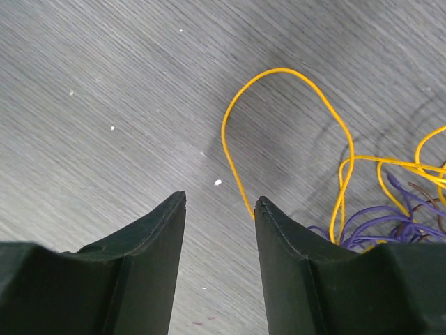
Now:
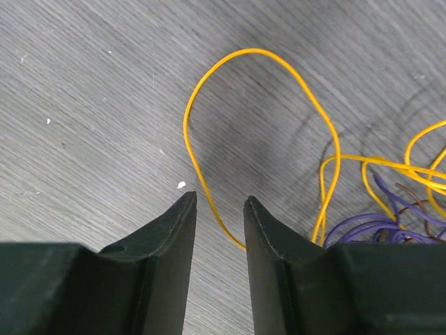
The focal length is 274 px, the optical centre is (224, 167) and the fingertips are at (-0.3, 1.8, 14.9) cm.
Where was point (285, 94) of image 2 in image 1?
[307, 105]
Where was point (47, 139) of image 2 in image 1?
[110, 142]
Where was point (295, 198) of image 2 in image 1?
[317, 196]
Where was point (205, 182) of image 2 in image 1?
[239, 180]
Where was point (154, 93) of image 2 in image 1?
[198, 105]
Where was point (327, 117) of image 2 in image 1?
[344, 124]
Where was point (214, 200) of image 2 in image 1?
[247, 197]
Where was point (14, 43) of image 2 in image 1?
[92, 68]
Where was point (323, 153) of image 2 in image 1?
[341, 155]
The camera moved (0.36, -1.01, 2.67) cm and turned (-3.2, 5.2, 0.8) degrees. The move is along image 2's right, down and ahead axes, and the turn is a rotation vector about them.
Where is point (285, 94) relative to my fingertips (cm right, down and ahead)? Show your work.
Match in image 1: (307, 105)
Lens distortion: small
With the camera's turn undone = (307, 105) rotated by (3.2, -5.2, -0.8) degrees = (281, 89)
Parallax in y = 89 - 94 = -5 px, too small to triangulate
Depth by eye: about 13.4 cm
Right of the camera = (x - centre x) * depth / focal length = (285 - 224) * 13.4 / 274 = 3.0 cm
Down from the camera = (y - centre y) * depth / focal length = (94 - 167) * 13.4 / 274 = -3.6 cm
Offset = (right, down, depth) - fingertips = (3.0, -3.6, 13.4) - (-0.3, 1.8, 14.9) = (3.3, -5.4, -1.5) cm
Between the fingers? no
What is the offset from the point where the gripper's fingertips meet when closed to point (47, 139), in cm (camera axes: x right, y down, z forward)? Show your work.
Match in image 1: (110, 142)
Lens distortion: small
With the camera's turn undone = (110, 142) rotated by (3.2, -5.2, -0.8) degrees = (78, 127)
Parallax in x = 78 - 47 = 31 px
Pixels from centre = 78 - 224 = -146 px
Depth = (focal length * move right - pixels from centre * move ahead) / parallax = (274 * 0.36 - (-146) * 2.67) / 31 = (98.64 - (-389.82)) / 31 = 488.46 / 31 = 15.8 cm
Right of the camera = (x - centre x) * depth / focal length = (47 - 224) * 15.8 / 274 = -10.2 cm
Down from the camera = (y - centre y) * depth / focal length = (139 - 167) * 15.8 / 274 = -1.6 cm
Offset = (right, down, depth) - fingertips = (-10.2, -1.6, 15.8) - (-0.3, 1.8, 14.9) = (-9.9, -3.4, 0.9) cm
Between the fingers? no
